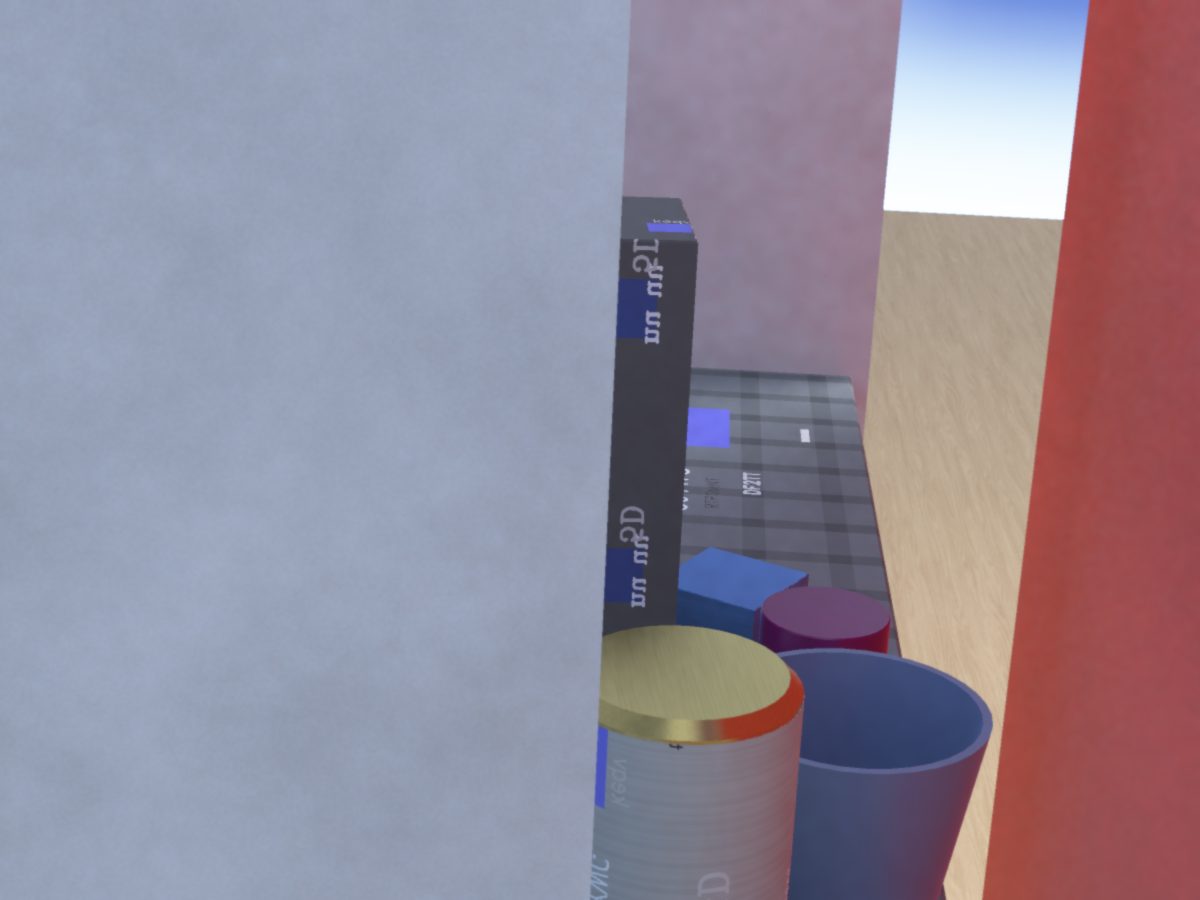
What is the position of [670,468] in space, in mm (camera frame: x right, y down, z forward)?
(24, 6, 712)

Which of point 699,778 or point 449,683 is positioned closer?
point 449,683

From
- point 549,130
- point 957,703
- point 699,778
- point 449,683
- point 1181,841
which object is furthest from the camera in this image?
point 1181,841

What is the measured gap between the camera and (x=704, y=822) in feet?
1.746

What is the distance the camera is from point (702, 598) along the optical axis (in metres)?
0.794

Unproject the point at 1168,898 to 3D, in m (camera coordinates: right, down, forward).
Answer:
(0.237, 0.187, 0.857)

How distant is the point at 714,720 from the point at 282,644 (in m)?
0.136

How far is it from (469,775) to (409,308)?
10.8 centimetres

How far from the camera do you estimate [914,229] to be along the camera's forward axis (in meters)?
4.905

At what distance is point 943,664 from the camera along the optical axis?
2.627 metres

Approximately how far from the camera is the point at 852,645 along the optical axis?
2.379ft

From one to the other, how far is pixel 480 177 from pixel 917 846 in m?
0.298

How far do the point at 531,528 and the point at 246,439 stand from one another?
0.063 m

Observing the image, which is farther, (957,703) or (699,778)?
(957,703)

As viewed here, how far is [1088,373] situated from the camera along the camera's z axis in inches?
43.22

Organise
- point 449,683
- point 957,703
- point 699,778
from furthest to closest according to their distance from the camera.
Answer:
point 957,703
point 699,778
point 449,683

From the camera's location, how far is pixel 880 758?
0.681 m

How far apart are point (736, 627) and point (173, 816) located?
0.373 meters

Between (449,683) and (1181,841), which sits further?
(1181,841)

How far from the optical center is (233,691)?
1.433 feet

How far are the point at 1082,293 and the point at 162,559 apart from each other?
796 mm

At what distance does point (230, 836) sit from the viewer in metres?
0.448

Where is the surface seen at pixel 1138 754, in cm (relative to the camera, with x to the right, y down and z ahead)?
(24.3, 13.7, 92.8)
